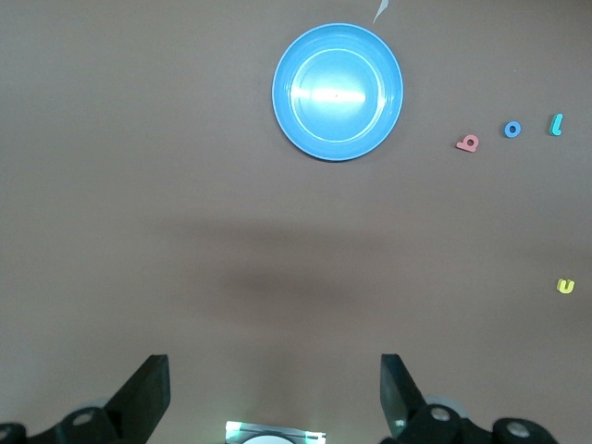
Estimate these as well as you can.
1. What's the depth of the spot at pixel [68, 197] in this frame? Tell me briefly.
59.4 centimeters or so.
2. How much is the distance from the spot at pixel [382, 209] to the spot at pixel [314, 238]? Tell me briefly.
It comes to 12.4 centimeters.
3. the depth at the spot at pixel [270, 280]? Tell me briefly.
Somewhere near 62.5 centimeters.
